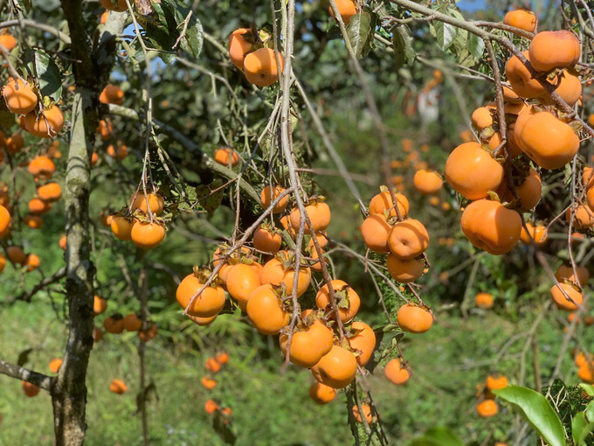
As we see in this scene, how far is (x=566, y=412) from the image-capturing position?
4.10ft

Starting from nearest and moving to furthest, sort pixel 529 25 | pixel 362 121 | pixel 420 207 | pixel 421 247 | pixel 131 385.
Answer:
pixel 421 247, pixel 529 25, pixel 131 385, pixel 420 207, pixel 362 121

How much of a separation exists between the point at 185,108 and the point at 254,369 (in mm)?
2294

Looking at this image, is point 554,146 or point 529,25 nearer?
point 554,146

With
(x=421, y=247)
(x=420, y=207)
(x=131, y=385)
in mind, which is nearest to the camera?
(x=421, y=247)

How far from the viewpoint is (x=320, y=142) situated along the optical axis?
3.27 m

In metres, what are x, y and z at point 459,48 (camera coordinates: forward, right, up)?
(1.28, 0.38, 0.41)

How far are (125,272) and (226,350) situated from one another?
2324mm

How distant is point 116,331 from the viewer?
2119 millimetres

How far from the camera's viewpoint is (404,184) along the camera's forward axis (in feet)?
20.0

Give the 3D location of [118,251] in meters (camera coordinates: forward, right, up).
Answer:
(2.25, -0.73, -0.12)

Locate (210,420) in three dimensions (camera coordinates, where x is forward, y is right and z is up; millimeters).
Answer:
(3637, -572, -1309)

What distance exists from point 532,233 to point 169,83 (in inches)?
84.9

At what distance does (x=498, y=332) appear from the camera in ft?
14.8

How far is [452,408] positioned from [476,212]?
11.0 feet

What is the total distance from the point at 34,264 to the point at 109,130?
916 mm

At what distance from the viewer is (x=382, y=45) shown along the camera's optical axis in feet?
4.96

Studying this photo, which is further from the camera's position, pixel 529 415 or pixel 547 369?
pixel 547 369

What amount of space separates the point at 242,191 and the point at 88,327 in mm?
592

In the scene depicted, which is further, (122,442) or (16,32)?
(122,442)

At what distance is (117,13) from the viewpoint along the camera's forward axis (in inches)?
62.0

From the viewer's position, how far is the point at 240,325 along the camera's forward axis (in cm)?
425

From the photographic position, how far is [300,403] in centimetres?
405
